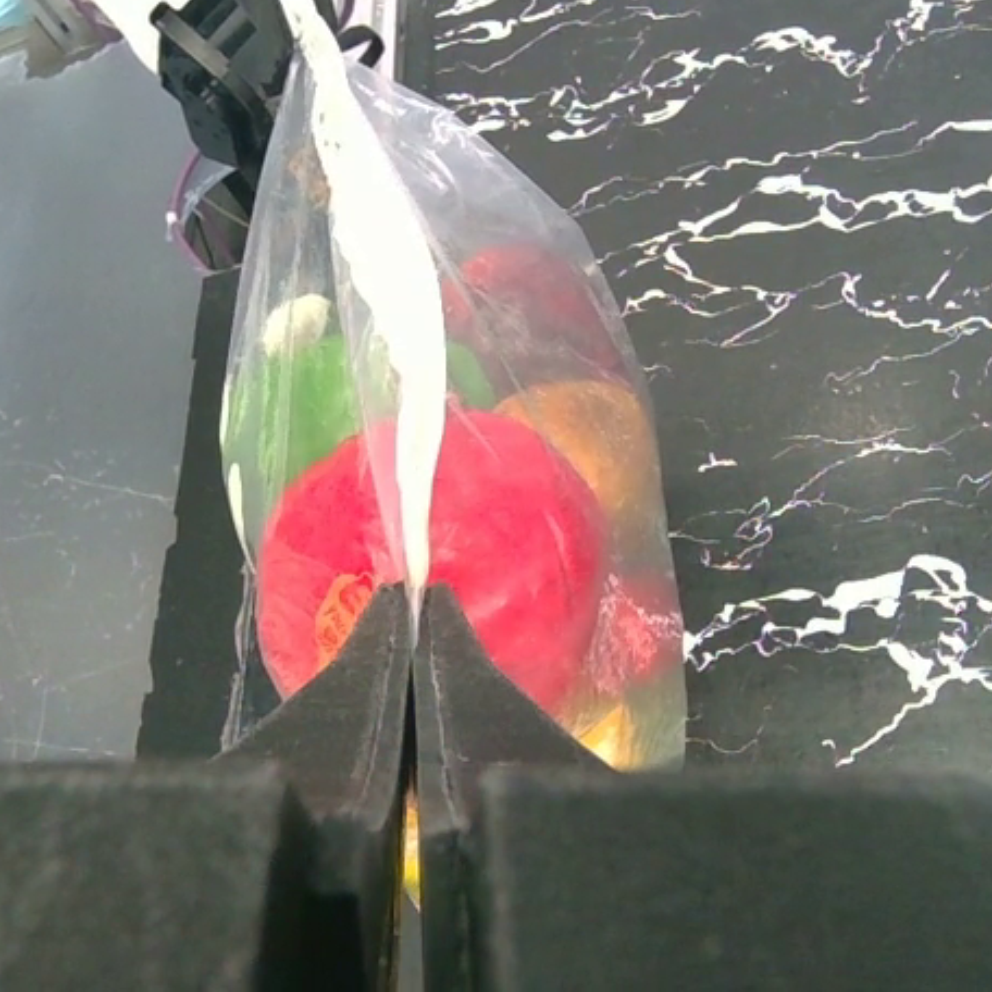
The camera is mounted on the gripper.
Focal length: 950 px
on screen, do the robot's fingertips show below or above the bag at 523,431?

below

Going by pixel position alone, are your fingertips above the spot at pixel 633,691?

yes

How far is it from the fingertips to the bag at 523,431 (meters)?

0.052

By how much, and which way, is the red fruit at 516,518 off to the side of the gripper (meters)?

right 0.024

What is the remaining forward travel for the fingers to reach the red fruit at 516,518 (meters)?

0.021

